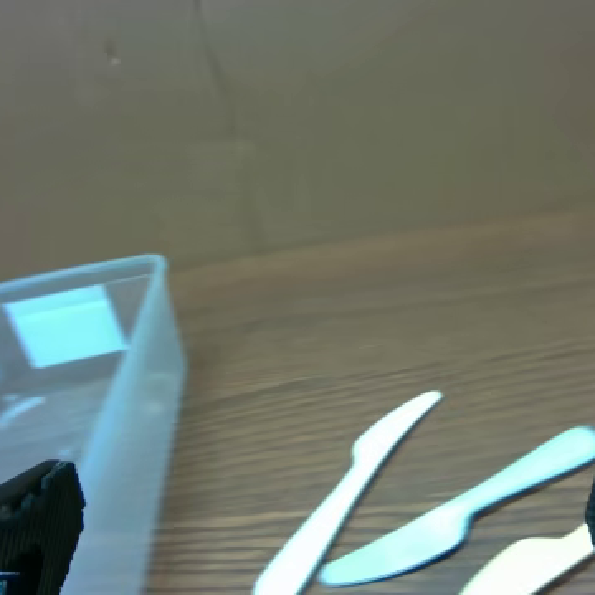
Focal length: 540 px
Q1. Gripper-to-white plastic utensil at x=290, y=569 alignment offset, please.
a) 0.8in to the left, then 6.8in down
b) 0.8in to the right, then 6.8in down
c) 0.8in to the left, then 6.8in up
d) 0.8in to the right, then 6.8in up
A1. a) 0.8in to the left, then 6.8in down

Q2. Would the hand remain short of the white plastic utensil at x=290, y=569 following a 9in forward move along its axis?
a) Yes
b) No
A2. b) No

